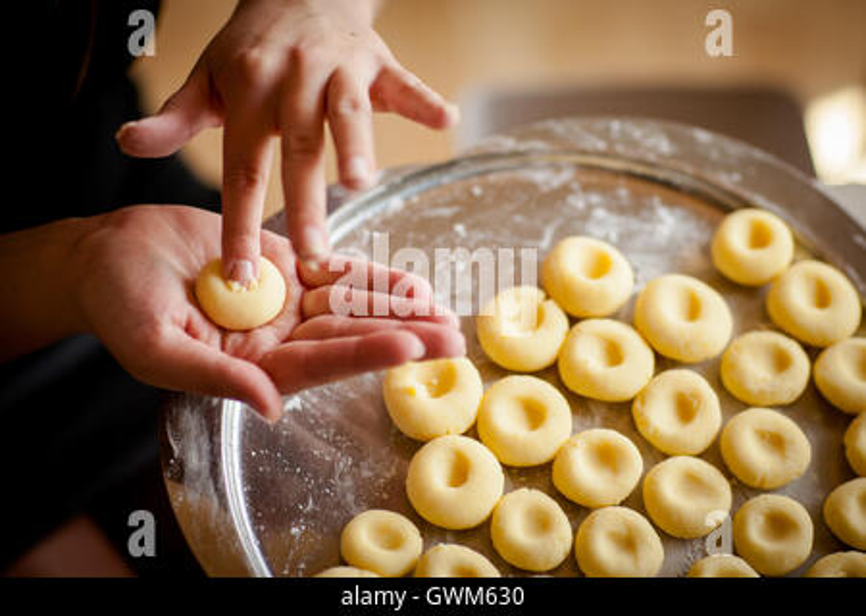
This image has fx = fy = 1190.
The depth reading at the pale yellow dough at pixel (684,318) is 485 millimetres.
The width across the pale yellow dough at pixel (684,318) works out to 40 millimetres.
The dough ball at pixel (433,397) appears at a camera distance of 461 millimetres.
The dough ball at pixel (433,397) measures 37 millimetres across.
